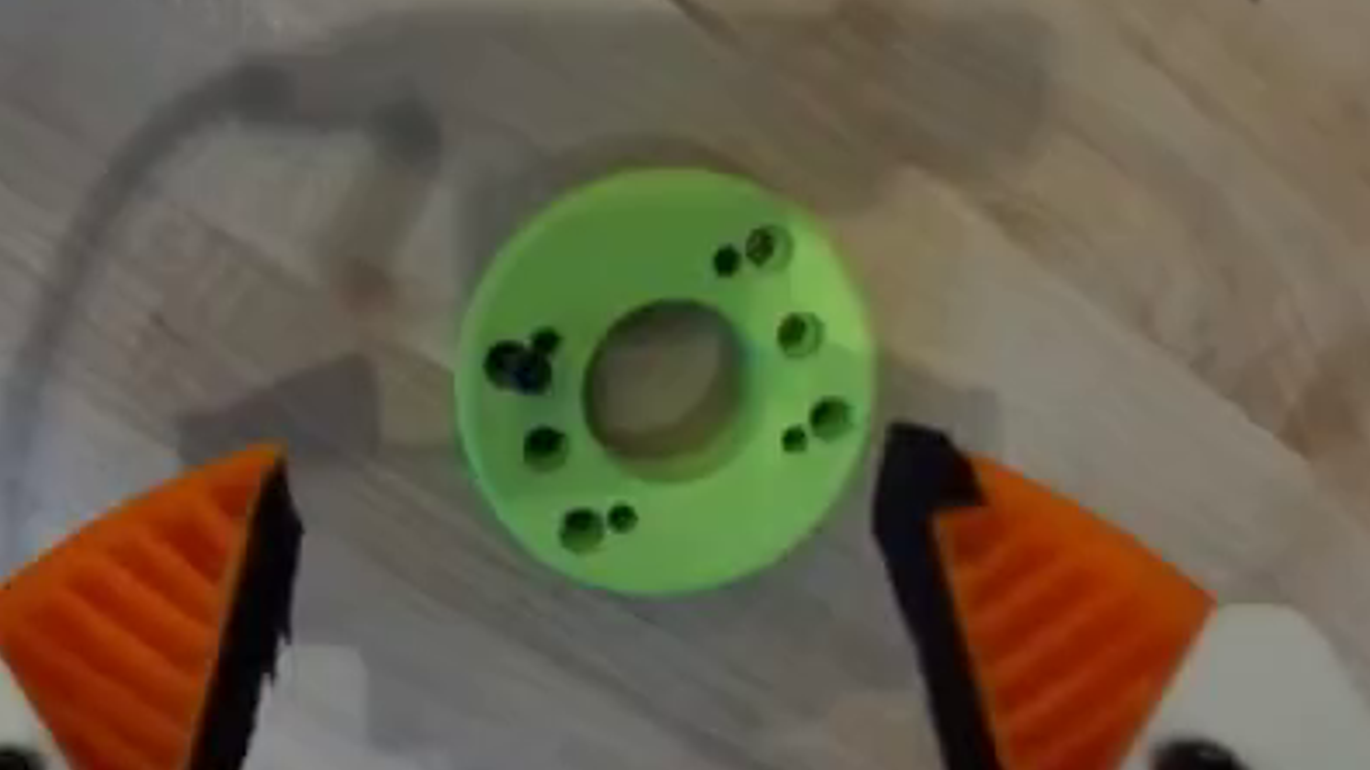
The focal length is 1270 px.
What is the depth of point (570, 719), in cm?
29.5
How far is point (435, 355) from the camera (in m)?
0.27
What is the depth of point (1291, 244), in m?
0.29
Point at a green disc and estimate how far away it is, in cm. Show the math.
Location: (639, 515)
Edge pixels: (664, 171), (664, 591)
Span in the image = 591 - 171 = 420 px
Physical span ≈ 8.7 cm
Depth = focal length × physical span / span in the image = 1270 × 8.7 / 420 = 26.3 cm
